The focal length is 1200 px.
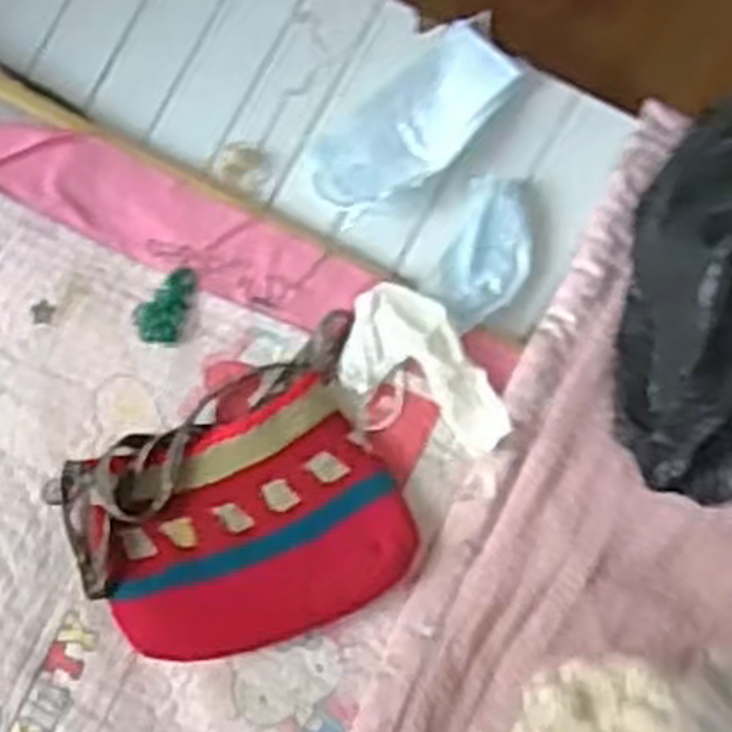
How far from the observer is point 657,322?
0.888 metres

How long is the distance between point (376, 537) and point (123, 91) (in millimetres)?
406

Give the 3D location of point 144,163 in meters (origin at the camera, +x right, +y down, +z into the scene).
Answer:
(-0.174, -0.158, 0.919)

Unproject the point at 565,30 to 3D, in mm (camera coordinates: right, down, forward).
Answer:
(252, -438, 1618)

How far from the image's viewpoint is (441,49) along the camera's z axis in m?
0.958

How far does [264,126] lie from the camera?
946mm

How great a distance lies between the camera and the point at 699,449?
86.6cm

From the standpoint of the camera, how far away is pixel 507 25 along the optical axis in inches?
63.51

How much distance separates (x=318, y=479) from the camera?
2.907 ft

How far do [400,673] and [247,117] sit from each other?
0.442 m

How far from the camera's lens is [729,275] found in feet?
2.713

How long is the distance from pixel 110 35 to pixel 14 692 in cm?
52.5

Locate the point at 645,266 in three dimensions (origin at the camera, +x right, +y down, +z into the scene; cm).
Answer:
(19.3, -7.1, 89.0)

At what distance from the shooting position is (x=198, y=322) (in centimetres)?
91.5

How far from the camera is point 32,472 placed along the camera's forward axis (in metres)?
0.900
